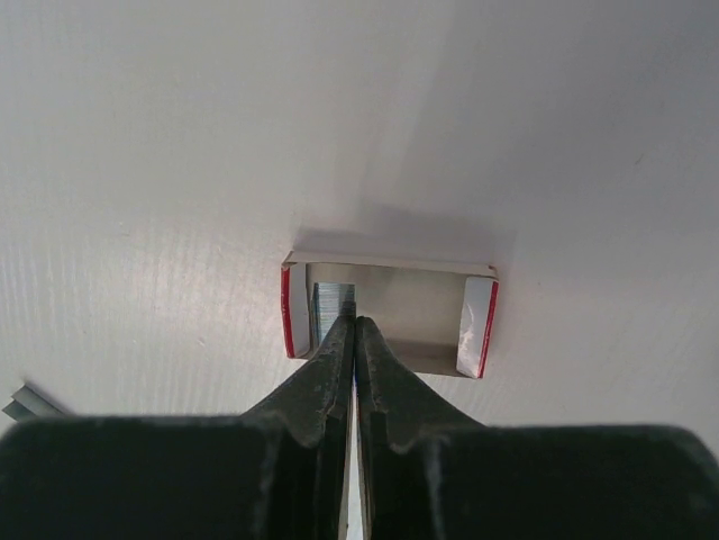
### In terms of distance from the camera, does point <300, 111> exceed point <200, 304>? Write 1 for yes and 0 for no.
0

### How far is point <129, 132> from where the picture was taken (m)? No need to be exact.
Roughly 0.15 m from the viewpoint.

### Please compare point <457, 388> and point <160, 50> and say which is nearer to the camera.
Point <160, 50> is closer.

### what depth is point <51, 56> at
(in m) No need to be exact.
Maybe 0.15 m.

